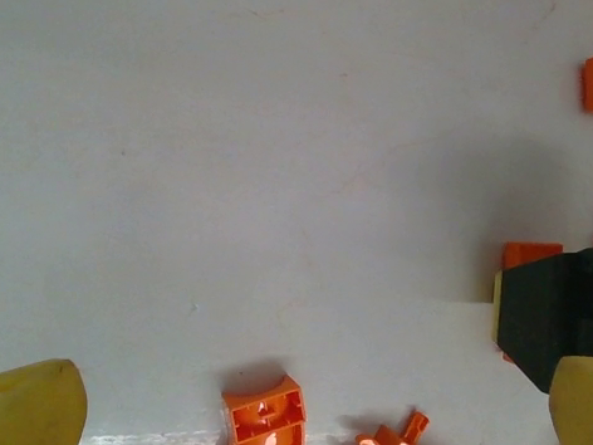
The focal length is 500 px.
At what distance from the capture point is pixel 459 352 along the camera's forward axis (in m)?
0.261

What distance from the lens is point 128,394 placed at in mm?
209

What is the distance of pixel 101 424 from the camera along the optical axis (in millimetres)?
206

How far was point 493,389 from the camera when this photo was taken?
26.8cm

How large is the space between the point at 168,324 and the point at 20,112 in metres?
0.104

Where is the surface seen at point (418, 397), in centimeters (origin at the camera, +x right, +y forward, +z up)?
(6.3, 25.4, -8.9)

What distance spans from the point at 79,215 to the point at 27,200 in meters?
0.020

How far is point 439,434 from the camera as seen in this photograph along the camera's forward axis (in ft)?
0.845

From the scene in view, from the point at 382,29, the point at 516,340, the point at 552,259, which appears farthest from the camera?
the point at 382,29

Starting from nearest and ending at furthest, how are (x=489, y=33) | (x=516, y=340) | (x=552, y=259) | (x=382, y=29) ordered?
(x=552, y=259)
(x=516, y=340)
(x=382, y=29)
(x=489, y=33)

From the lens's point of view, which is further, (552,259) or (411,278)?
(411,278)

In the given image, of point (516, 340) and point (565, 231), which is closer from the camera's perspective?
point (516, 340)

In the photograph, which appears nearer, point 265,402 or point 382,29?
point 265,402

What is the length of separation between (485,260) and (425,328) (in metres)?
0.051

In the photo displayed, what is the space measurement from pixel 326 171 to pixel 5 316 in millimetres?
146

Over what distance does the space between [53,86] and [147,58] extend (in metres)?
0.039

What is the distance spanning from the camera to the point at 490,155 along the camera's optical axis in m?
0.266

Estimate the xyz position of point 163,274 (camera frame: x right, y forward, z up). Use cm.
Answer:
(-5.6, 21.3, -2.2)

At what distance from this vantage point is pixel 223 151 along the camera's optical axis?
22.0 cm

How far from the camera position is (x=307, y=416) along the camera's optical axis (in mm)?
234

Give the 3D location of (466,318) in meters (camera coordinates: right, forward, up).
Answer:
(0.091, 0.262, -0.051)

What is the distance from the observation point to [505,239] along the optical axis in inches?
10.63

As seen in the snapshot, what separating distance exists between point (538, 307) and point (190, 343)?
0.149 metres
